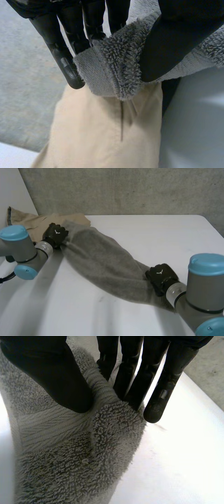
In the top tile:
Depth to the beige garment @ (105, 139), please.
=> Approximately 5.8 inches
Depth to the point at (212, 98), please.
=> Approximately 5.5 inches
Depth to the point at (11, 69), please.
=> Approximately 17.3 inches
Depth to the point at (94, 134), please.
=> Approximately 6.4 inches
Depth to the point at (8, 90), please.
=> Approximately 17.4 inches
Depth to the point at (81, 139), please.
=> Approximately 6.8 inches
